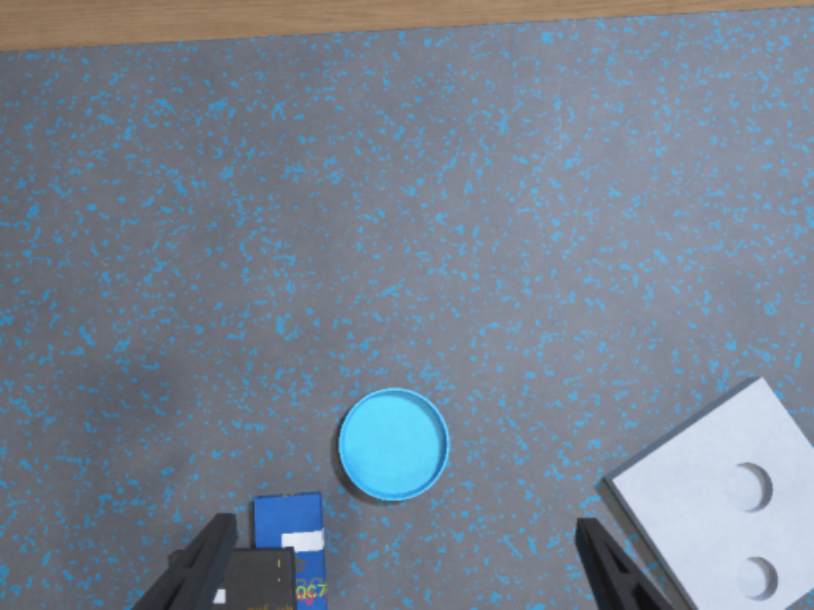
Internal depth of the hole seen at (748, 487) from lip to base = 0.7 cm
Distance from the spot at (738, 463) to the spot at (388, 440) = 20.5 cm
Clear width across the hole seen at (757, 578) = 2.4 cm
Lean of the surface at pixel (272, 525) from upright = 90 deg
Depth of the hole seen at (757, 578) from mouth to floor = 0.8 cm
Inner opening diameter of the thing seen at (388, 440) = 6.2 cm
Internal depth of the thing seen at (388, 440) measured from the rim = 0.9 cm
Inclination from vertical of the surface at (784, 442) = 90 deg
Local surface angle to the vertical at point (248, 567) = 78 deg
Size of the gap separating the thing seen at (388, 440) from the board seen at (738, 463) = 9.6 cm
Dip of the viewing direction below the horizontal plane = 82 deg
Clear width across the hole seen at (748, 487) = 2.9 cm
